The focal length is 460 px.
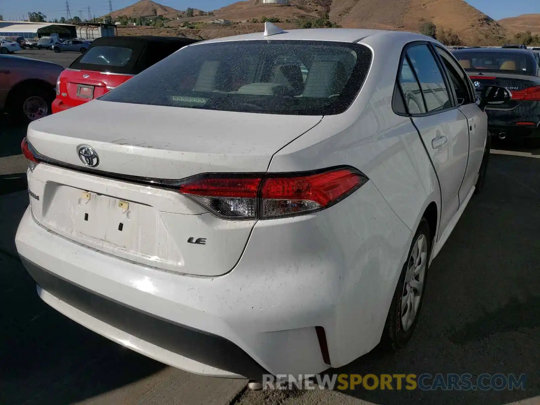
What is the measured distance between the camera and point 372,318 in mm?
1884

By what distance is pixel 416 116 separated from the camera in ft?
7.89

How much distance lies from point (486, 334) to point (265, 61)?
78.4 inches

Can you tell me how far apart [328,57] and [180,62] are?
919 mm

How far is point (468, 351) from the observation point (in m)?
2.53

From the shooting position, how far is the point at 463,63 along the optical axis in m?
7.57

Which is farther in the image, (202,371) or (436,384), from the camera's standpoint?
(436,384)

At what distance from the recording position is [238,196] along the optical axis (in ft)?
5.23

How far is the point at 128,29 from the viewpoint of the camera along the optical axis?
74.8m

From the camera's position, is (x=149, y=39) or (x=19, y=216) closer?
(x=19, y=216)

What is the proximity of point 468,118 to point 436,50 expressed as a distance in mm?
549

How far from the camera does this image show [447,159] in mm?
2744

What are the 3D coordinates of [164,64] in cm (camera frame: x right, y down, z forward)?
(-64, -83, 282)

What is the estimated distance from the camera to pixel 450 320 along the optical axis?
282cm

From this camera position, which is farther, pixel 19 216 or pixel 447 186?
pixel 19 216

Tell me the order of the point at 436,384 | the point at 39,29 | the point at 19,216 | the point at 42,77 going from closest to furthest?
the point at 436,384 → the point at 19,216 → the point at 42,77 → the point at 39,29

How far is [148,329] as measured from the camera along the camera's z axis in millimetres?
1795

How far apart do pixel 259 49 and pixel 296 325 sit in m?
1.63

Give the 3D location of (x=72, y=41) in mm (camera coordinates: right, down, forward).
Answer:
(-20901, -17017, 49094)

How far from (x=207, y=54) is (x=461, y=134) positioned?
5.72ft

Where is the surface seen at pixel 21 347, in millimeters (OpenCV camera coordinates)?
(-1333, 778, 2494)

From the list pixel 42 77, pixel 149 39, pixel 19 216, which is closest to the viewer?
pixel 19 216

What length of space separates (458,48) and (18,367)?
2384cm
